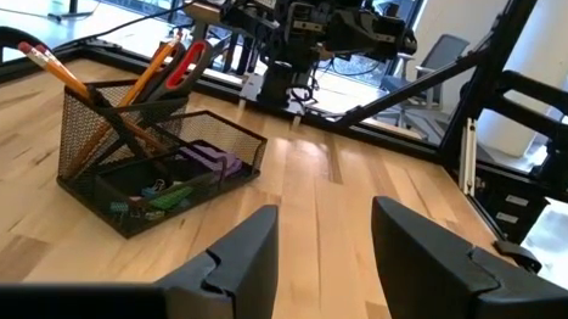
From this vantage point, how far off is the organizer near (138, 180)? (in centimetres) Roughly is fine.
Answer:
Measured from the camera, the organizer near (138, 180) is 39 centimetres away.
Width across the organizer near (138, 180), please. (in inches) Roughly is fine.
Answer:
The organizer near (138, 180) measures 7 inches across.
